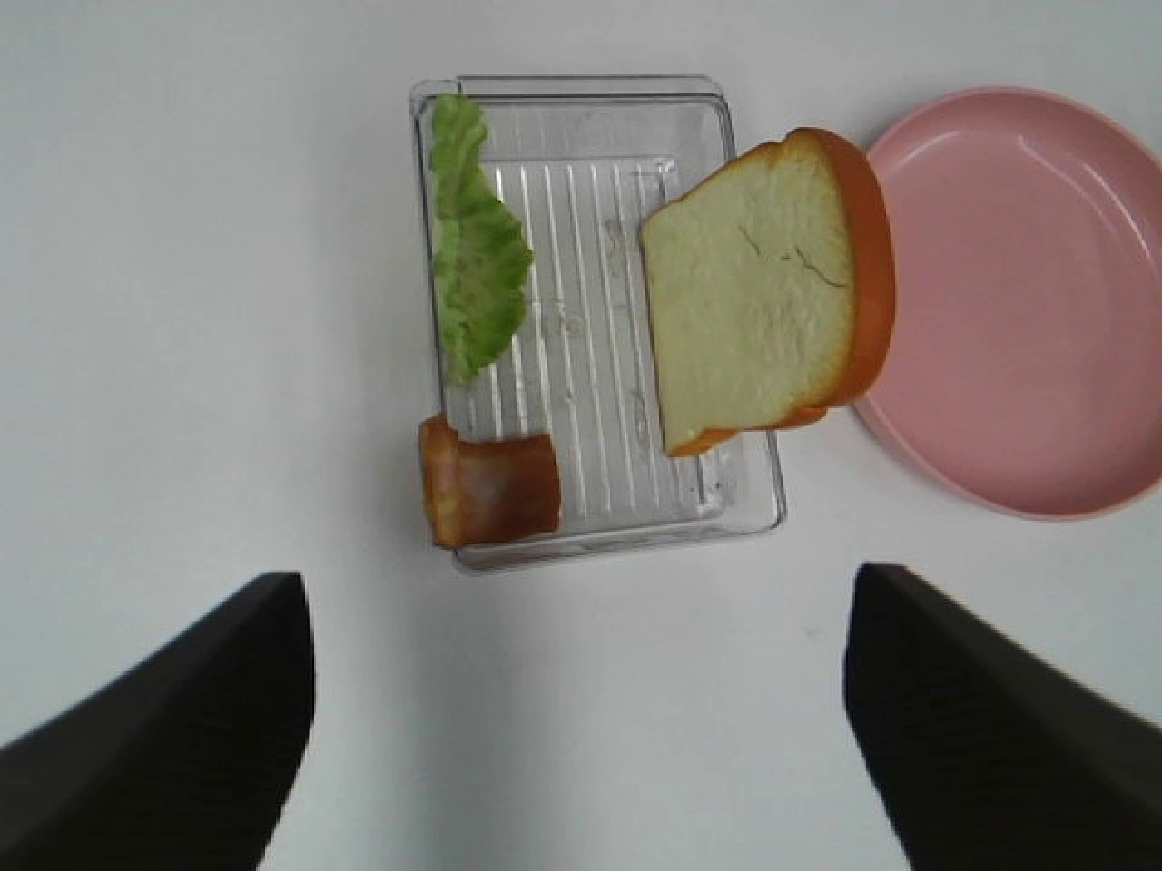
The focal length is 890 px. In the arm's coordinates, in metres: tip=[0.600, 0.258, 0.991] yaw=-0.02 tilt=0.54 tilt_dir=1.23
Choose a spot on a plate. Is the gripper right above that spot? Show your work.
Plate: at (1035, 309)
Spot straight below the gripper: (446, 562)
Error right in the image ≈ 0.285 m
Error up in the image ≈ 0.125 m
Image right, in the arm's axes = (cos(yaw), sin(yaw)) = (cos(-0.02), sin(-0.02)) = (1.000, -0.020)
Image up, in the arm's axes = (-sin(yaw), cos(yaw)) = (0.020, 1.000)
Move = error right × image right + error up × image up = 0.285 × (1.000, -0.020) + 0.125 × (0.020, 1.000) = (0.287, 0.119) m
Goal = tip + move = (0.600, 0.258) + (0.287, 0.119) = (0.887, 0.377) m
Length of the move = √(0.287² + 0.119²) = 0.311 m
Lined up (within 0.02 m)? 0.311 ≥ 0.02, so no
